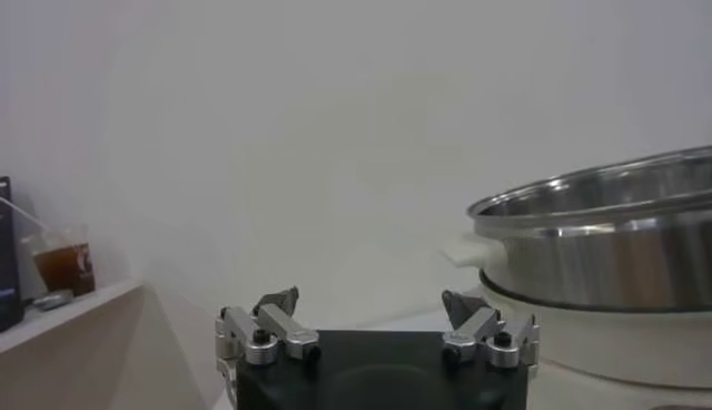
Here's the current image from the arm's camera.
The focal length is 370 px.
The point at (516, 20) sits 0.676 m from the camera.
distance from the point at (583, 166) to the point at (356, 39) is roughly 0.494 m
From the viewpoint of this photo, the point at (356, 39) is 0.682 m away.
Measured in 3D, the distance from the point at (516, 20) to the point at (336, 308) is 0.646 m.
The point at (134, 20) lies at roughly 0.680 m from the camera.
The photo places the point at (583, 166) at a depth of 0.694 m.
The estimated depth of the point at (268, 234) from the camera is 0.721 m.
